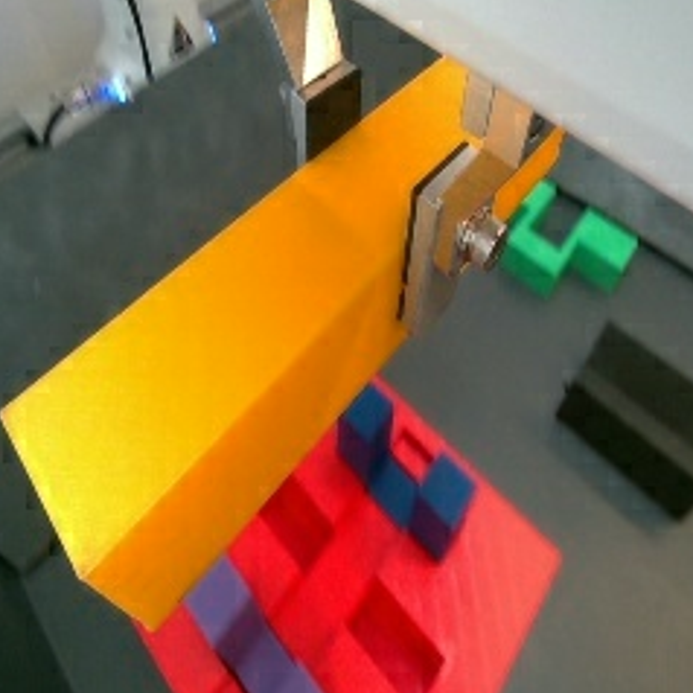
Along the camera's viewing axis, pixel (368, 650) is 34.1 centimeters out.
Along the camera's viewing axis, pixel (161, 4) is 51.7 centimeters out.
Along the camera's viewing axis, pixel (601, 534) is 39.1 centimeters out.
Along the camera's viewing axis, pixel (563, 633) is 35.5 centimeters out.
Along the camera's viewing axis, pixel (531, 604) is 31.5 centimeters out.
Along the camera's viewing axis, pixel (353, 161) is 14.9 centimeters out.
